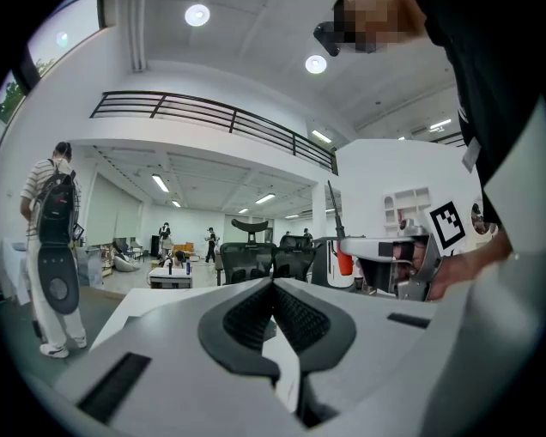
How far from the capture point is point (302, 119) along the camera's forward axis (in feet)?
10.888

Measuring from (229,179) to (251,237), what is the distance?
8.587 feet

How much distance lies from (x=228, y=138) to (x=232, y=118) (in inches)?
26.18

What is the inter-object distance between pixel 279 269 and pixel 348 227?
2.381m

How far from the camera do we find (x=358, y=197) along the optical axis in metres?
2.760

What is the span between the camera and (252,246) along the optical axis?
3.595ft

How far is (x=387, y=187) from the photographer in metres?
2.146

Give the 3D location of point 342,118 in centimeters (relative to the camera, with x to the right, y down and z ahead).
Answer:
(274.7, -393.0, 394.1)

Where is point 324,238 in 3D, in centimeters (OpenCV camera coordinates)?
(88.1, 33.7, 210.1)

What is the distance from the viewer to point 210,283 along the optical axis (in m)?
2.997

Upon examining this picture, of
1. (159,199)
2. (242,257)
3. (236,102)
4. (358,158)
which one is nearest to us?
(242,257)

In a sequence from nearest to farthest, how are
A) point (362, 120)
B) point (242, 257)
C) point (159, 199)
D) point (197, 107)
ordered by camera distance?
point (242, 257)
point (197, 107)
point (362, 120)
point (159, 199)

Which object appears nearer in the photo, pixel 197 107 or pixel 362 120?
pixel 197 107

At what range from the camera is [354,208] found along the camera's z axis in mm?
2831

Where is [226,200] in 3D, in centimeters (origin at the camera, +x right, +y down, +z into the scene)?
(-185.0, -71.4, 492.4)

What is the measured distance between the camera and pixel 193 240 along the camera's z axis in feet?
17.393

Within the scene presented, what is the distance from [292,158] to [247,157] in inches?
38.16

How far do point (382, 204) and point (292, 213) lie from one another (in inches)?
129.72

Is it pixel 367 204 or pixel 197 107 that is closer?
pixel 197 107

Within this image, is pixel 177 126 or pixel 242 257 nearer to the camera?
pixel 242 257

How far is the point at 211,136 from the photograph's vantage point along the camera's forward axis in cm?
175.7

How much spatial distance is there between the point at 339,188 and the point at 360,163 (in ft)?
2.770

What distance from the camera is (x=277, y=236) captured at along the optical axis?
5269 mm
